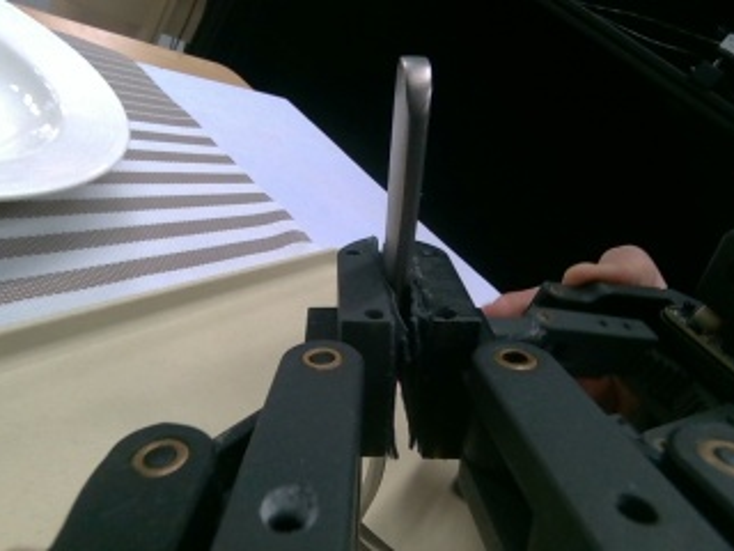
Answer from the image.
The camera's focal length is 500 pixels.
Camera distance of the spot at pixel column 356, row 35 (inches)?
Close to 50.3 in.
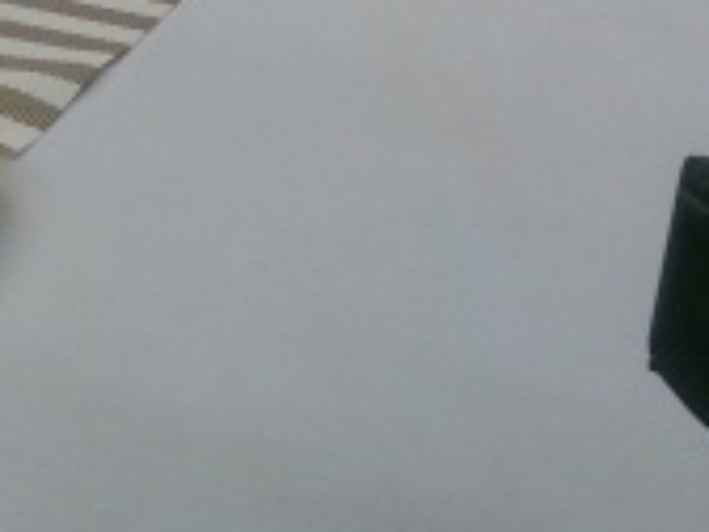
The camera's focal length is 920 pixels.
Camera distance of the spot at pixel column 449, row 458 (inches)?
Close to 7.0 in.
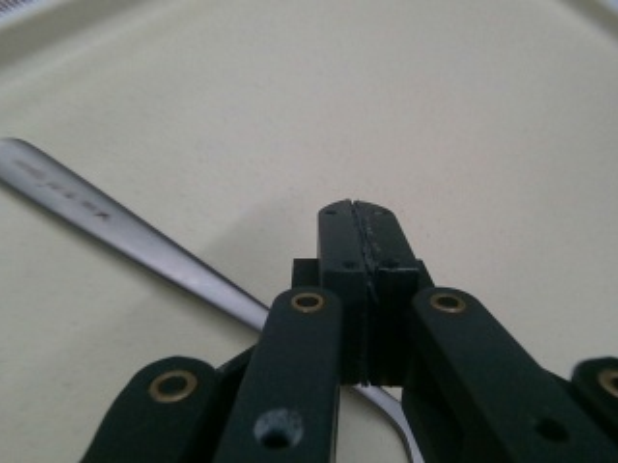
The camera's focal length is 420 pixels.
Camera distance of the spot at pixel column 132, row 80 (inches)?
Close to 5.3 in.
